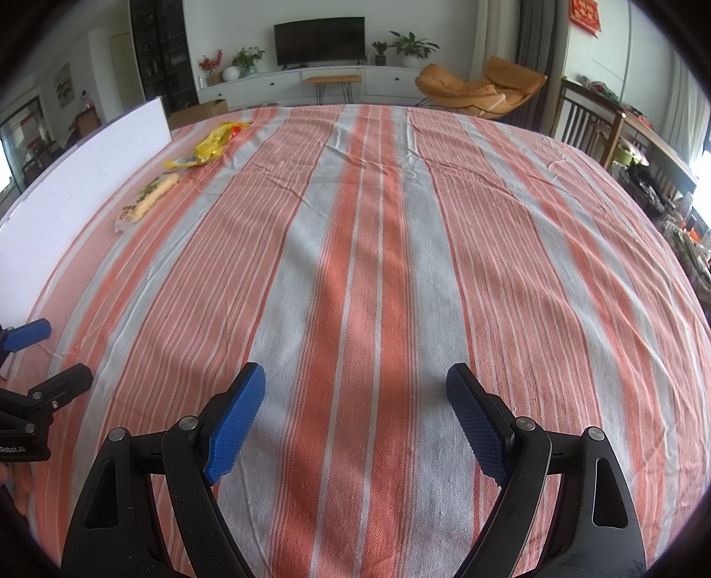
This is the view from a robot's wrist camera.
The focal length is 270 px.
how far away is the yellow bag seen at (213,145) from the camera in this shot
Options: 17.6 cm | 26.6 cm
26.6 cm
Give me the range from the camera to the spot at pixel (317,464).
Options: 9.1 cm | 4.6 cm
9.1 cm
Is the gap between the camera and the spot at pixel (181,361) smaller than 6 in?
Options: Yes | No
Yes
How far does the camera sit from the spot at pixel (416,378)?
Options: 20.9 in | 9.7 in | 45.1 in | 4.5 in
4.5 in
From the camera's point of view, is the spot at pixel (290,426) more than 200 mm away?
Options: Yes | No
No
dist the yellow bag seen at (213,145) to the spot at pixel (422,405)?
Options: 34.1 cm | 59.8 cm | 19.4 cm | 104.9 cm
34.1 cm
